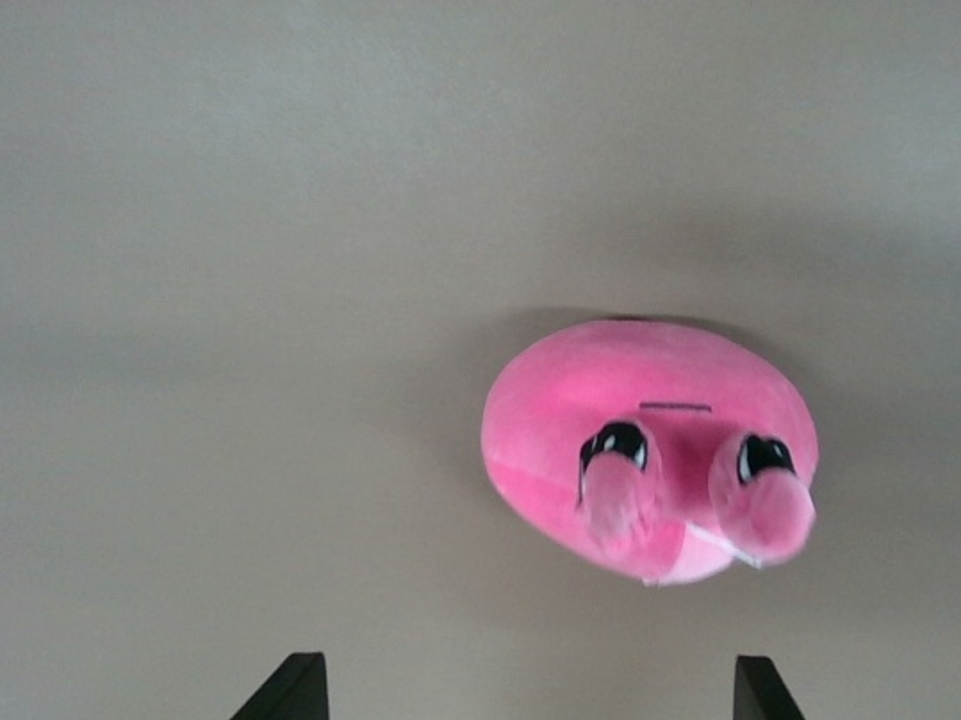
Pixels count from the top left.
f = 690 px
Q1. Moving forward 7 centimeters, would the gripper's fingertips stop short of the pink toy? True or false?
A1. true

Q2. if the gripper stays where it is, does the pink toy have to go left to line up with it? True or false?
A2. true

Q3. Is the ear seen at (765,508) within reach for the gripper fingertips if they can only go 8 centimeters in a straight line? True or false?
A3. false

